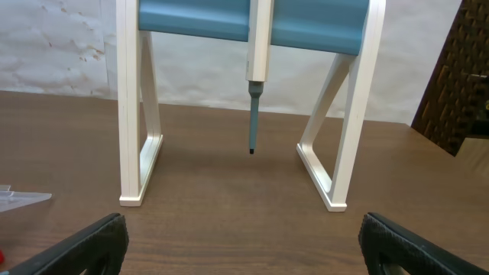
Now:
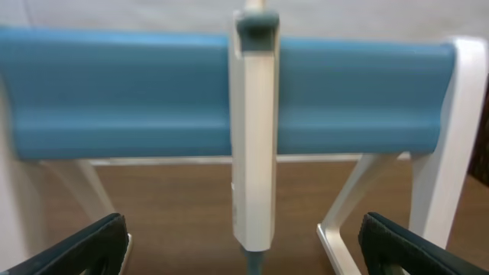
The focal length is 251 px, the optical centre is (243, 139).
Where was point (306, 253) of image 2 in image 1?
[286, 159]
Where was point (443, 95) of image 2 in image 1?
[363, 19]
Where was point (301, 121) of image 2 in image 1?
[287, 27]
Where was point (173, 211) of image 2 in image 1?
[191, 129]
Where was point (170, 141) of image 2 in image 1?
[217, 29]
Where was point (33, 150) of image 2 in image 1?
[146, 25]
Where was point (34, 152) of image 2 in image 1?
[146, 26]
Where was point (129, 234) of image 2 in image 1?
[162, 135]
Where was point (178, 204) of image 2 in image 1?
[194, 126]
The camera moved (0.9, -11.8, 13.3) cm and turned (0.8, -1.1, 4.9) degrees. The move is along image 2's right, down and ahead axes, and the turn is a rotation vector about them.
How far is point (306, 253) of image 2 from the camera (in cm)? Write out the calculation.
In image 1: (286, 159)
Lens distortion: small
Corrected for the turn = (286, 159) rotated by (-0.8, 1.1, -4.9) degrees = (293, 159)
Disparity in y = 159 - 253 = -94 px
Pixels from centre = 159 - 139 = 20 px
Depth = (focal length * move down - pixels from centre * move ahead) / disparity = (251 * (-11.8) - 20 * 13.3) / (-94) = (-2961.8 - 266) / (-94) = -3227.8 / (-94) = 34.3 cm
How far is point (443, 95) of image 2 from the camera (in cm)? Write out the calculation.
In image 1: (363, 19)
Lens distortion: small
Corrected for the turn = (363, 19) rotated by (-0.8, 1.1, -4.9) degrees = (358, 12)
Disparity in x = 358 - 443 = -85 px
Pixels from centre = 358 - 243 = 115 px
Depth = (focal length * move right - pixels from centre * move ahead) / disparity = (251 * 0.9 - 115 * 13.3) / (-85) = (225.9 - 1529.5) / (-85) = -1303.6 / (-85) = 15.3 cm
